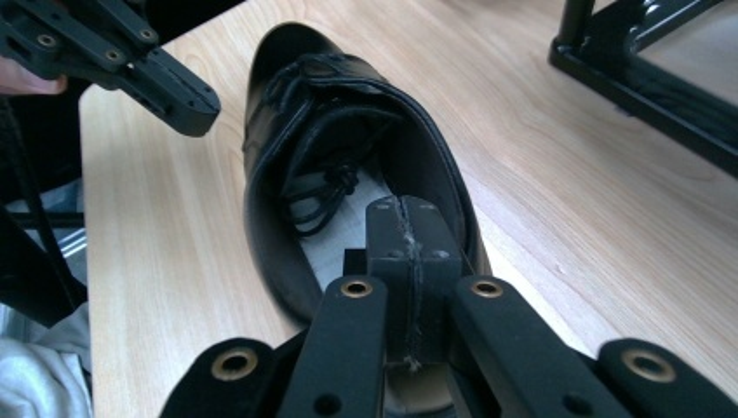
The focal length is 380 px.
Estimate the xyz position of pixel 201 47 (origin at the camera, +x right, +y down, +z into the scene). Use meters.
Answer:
(-0.173, -0.169, 0.391)

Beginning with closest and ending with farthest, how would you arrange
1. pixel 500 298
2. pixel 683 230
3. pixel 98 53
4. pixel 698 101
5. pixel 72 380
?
pixel 500 298 → pixel 98 53 → pixel 683 230 → pixel 698 101 → pixel 72 380

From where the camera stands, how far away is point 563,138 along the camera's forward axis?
22.7 cm

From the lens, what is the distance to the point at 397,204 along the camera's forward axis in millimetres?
114

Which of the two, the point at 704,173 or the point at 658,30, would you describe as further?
the point at 658,30

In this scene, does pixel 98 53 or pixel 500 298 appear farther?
pixel 98 53

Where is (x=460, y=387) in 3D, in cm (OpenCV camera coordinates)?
(1.8, 3.4, 7.1)

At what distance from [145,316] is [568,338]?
23.9 centimetres

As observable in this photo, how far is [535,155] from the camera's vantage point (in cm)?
22.5

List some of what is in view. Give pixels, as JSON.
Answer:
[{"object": "laces", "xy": [326, 185]}]

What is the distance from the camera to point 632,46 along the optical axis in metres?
0.24

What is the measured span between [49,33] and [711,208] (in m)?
0.31

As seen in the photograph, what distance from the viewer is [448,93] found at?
0.884 feet

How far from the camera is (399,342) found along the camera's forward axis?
0.277ft

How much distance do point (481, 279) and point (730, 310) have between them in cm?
16.0

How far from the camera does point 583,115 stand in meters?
0.23

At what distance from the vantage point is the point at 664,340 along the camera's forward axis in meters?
0.16

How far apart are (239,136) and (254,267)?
12.1 cm
